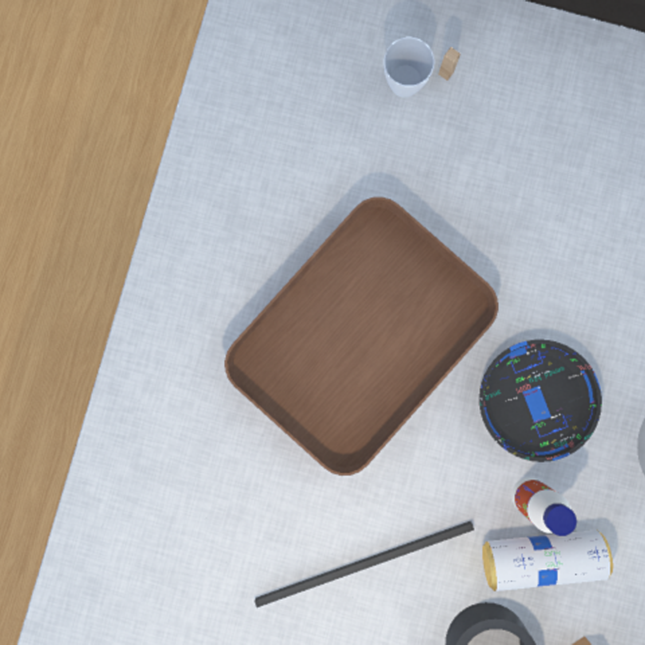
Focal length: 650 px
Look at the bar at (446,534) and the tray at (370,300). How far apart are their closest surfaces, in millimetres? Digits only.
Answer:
104
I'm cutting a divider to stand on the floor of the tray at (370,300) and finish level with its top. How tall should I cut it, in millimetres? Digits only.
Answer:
39
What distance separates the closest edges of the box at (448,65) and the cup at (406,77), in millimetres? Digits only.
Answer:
14
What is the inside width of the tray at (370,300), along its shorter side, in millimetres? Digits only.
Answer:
198
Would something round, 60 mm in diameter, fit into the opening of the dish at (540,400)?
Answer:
Yes
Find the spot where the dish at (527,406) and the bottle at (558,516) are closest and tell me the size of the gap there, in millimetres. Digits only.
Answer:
22
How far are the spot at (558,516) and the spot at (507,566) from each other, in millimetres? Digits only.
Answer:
101
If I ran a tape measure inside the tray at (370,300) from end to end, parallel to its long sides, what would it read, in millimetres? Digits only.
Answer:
272
